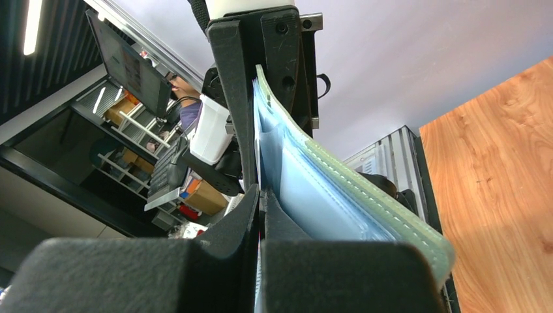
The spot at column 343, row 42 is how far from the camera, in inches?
23.5
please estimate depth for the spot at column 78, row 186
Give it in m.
3.821
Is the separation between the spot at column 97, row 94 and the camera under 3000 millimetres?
No
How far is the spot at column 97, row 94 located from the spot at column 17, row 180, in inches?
62.4
